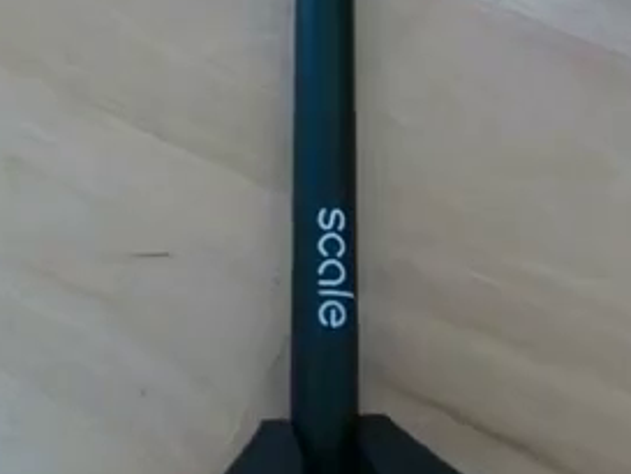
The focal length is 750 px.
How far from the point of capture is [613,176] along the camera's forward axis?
0.266 ft

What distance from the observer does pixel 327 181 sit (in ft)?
0.250

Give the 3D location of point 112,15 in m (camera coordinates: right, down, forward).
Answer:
(-0.023, -0.024, 0.083)

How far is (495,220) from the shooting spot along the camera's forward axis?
0.260 ft

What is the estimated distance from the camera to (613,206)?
0.263 feet

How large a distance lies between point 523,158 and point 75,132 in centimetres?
4.7

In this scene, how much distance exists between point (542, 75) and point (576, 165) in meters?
0.010

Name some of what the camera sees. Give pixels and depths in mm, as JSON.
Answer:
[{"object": "black pen", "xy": [324, 216], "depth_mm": 75}]

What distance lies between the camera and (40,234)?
0.077 m

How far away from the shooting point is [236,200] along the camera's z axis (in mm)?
79

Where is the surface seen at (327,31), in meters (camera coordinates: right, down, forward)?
(0.001, -0.021, 0.081)

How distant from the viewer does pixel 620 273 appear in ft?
0.258

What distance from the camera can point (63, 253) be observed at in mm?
77
